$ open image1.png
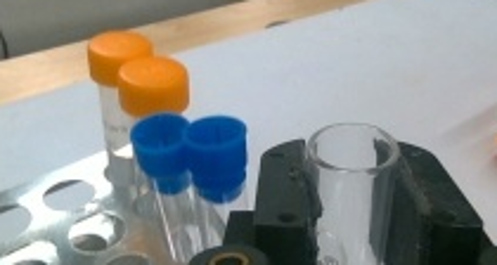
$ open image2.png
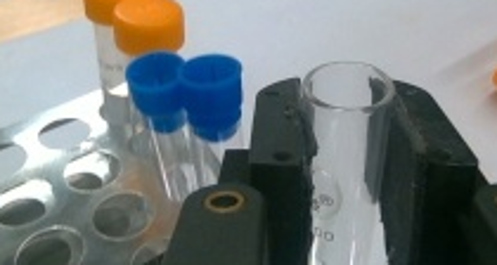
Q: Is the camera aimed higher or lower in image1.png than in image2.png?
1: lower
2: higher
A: 2
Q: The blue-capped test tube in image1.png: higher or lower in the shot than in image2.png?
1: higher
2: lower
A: 2
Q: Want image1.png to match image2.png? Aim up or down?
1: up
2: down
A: 2
